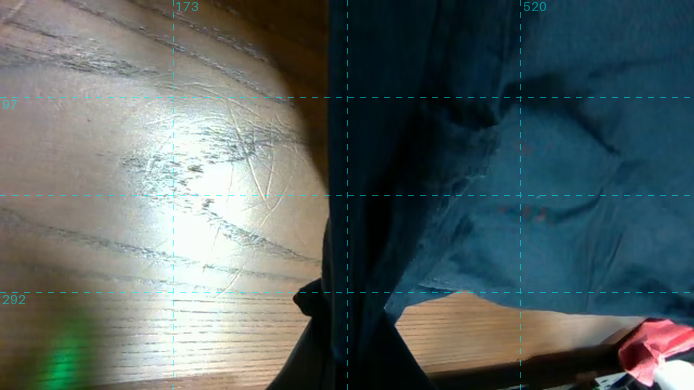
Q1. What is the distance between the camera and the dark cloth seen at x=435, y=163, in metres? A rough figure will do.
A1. From where the picture was taken, the dark cloth seen at x=435, y=163 is about 0.14 m away.

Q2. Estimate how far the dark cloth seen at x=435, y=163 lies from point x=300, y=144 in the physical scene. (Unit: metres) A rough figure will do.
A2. The estimated distance from the dark cloth seen at x=435, y=163 to point x=300, y=144 is 0.05 m.

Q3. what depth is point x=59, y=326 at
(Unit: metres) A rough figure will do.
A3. The z-distance from the camera to point x=59, y=326 is 0.14 m.

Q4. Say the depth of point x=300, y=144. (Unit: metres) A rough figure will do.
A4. The image puts point x=300, y=144 at a depth of 0.13 m.

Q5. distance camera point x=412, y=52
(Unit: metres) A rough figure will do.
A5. The depth at point x=412, y=52 is 0.12 m.

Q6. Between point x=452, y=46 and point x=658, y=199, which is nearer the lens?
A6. Of point x=658, y=199 and point x=452, y=46, the camera is closer to point x=452, y=46.

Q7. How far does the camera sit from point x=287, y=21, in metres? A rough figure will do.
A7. The z-distance from the camera to point x=287, y=21 is 0.10 m.

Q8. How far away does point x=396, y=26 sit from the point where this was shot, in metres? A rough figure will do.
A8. The distance between the lens and point x=396, y=26 is 0.11 m.

